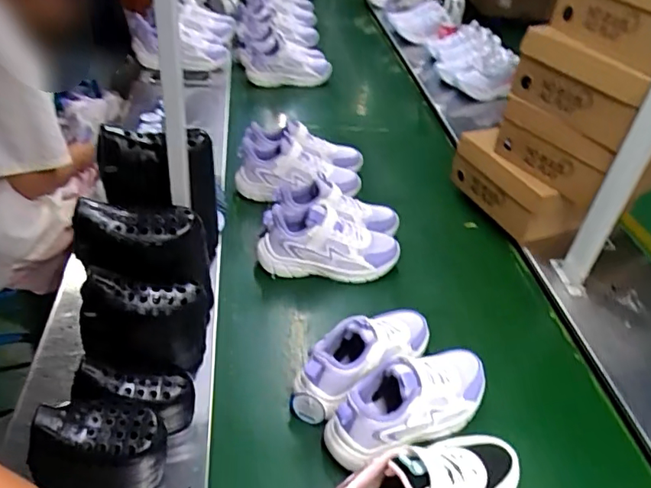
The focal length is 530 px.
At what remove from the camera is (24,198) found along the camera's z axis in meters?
1.06

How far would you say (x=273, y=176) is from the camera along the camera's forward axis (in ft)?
3.47

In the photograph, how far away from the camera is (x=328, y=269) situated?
905 mm

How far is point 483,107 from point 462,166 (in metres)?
0.46

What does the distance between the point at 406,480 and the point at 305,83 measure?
4.193 ft

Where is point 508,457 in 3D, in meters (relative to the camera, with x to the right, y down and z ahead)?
(0.217, 0.254, 0.635)

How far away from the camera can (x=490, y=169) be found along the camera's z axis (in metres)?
1.04

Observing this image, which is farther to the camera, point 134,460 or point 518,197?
point 518,197

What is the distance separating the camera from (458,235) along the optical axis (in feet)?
3.45

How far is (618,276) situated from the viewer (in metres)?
1.05

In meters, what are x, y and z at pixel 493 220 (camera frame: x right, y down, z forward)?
(0.334, -0.047, 1.064)

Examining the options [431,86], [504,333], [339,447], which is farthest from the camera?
[431,86]

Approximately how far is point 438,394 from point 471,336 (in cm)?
23.7

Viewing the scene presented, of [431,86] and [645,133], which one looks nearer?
[645,133]

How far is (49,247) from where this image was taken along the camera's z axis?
1.07 m

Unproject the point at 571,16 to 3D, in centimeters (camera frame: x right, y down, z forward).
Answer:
(41.0, -37.9, 89.0)

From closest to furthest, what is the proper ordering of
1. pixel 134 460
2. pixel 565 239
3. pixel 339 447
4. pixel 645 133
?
pixel 134 460 → pixel 339 447 → pixel 645 133 → pixel 565 239

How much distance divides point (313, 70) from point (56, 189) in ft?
2.66

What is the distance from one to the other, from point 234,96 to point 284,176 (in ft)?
2.03

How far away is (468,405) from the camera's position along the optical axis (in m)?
0.71

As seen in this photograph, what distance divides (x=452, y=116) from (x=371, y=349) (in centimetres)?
104.0

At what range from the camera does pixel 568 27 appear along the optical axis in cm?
91.4

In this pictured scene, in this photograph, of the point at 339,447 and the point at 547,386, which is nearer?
the point at 339,447
